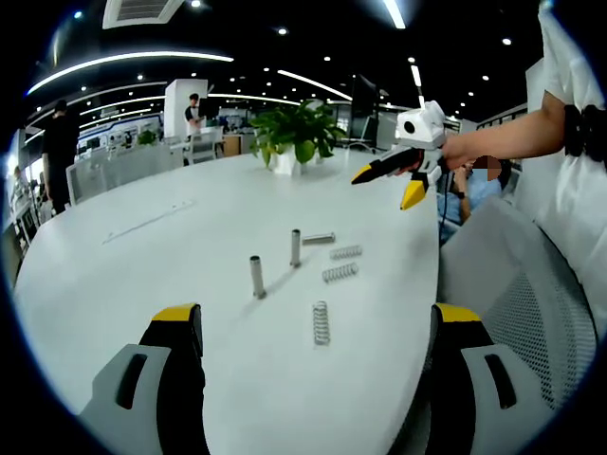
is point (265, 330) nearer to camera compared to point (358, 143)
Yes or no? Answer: Yes.
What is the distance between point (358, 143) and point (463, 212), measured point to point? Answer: 124.3 cm.
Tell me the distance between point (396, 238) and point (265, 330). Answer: 30.8 cm.
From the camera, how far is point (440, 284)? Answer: 28.2 cm.
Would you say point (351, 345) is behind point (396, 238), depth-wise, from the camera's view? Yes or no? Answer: No.
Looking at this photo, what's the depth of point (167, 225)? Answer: 36.2 cm.
